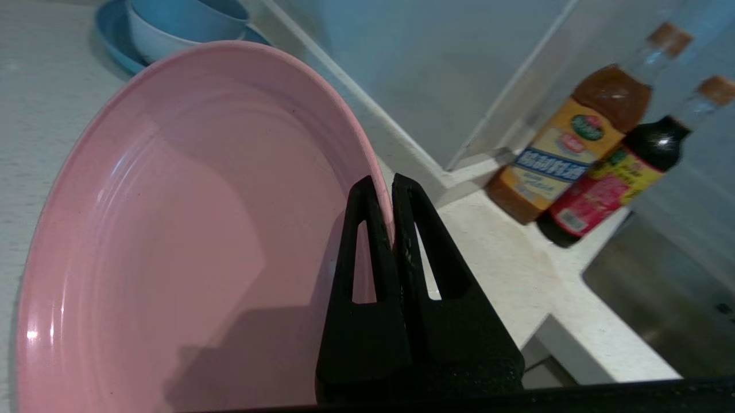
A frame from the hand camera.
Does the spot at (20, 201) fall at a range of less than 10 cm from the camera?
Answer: no
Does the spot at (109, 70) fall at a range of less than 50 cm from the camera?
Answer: yes
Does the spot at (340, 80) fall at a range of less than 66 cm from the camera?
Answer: yes
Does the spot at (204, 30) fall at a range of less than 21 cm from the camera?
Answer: no
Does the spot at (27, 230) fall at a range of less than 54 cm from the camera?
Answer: yes
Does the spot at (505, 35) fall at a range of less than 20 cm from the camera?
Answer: no
